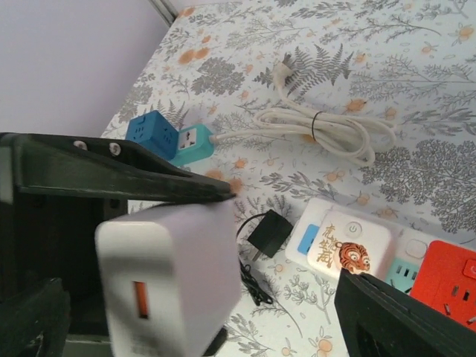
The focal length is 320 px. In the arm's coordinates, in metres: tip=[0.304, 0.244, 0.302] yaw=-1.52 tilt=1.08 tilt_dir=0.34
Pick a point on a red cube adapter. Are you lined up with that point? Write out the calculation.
Red cube adapter: pixel (464, 285)
Where the gripper would land if it went straight down: (208, 294)
Gap right in the picture ≈ 0.091 m
Gap up in the picture ≈ 0.035 m
Picture right, in the arm's axes = (cos(yaw), sin(yaw)) = (cos(-1.52), sin(-1.52)) = (0.051, -0.999)
Picture up, in the arm's axes = (-sin(yaw), cos(yaw)) = (0.999, 0.051)
Move = gap right * picture right + gap up * picture up = 0.091 * (0.051, -0.999) + 0.035 * (0.999, 0.051) = (0.040, -0.089) m
Goal = tip + move = (0.304, 0.244) + (0.040, -0.089) = (0.344, 0.155) m
Distance to move = sqrt(0.040^2 + (-0.089)^2) = 0.098 m
Lined up (within 0.02 m)? 0.098 >= 0.02, so no
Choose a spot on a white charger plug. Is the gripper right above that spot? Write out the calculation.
White charger plug: pixel (166, 248)
Where the gripper would land if it went straight down: (208, 294)
Gap right in the picture ≈ -0.004 m
Gap up in the picture ≈ 0.009 m
Picture right, in the arm's axes = (cos(yaw), sin(yaw)) = (cos(-1.52), sin(-1.52)) = (0.051, -0.999)
Picture up, in the arm's axes = (-sin(yaw), cos(yaw)) = (0.999, 0.051)
Move = gap right * picture right + gap up * picture up = -0.004 * (0.051, -0.999) + 0.009 * (0.999, 0.051) = (0.009, 0.004) m
Goal = tip + move = (0.304, 0.244) + (0.009, 0.004) = (0.313, 0.248) m
Distance to move = sqrt(0.009^2 + 0.004^2) = 0.010 m
Lined up (within 0.02 m)? 0.010 < 0.02, so yes
